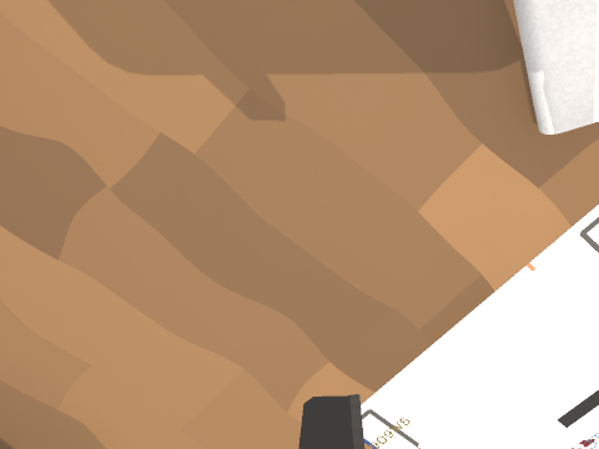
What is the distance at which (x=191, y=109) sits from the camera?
13.9 centimetres

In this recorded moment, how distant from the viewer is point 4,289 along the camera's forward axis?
0.532 feet

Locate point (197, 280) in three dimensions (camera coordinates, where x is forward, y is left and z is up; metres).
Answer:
(0.158, 0.026, -0.014)

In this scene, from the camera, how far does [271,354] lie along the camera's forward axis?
16.8 cm

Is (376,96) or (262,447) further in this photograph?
(262,447)

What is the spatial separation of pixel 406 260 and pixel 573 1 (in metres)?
0.07

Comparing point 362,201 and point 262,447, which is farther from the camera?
point 262,447

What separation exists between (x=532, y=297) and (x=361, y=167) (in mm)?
57

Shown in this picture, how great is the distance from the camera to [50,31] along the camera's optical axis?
0.438ft

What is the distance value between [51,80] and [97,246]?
4.1 centimetres

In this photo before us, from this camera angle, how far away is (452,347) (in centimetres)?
16.4

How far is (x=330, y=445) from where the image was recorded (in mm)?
69

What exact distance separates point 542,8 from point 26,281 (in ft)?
0.45

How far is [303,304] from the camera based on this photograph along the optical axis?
160mm

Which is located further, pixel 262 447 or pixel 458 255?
pixel 262 447

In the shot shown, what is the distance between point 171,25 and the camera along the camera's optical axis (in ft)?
0.43

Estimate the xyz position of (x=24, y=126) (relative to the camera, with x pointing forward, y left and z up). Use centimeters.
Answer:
(14.3, 6.2, 2.2)
